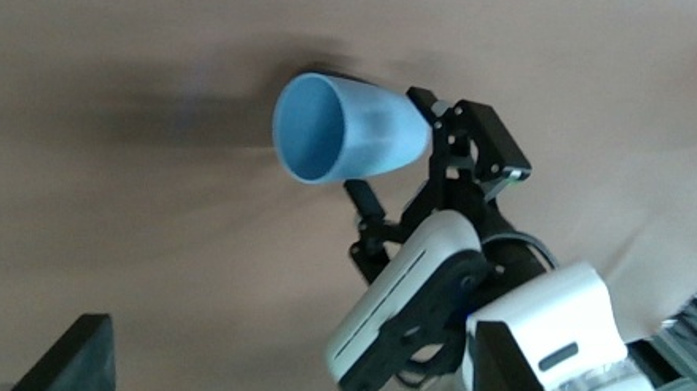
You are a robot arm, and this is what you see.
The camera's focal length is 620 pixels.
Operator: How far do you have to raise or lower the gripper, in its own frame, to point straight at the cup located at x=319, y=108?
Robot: up: 0.047 meters
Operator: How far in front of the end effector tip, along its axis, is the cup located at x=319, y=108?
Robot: 0.286 meters
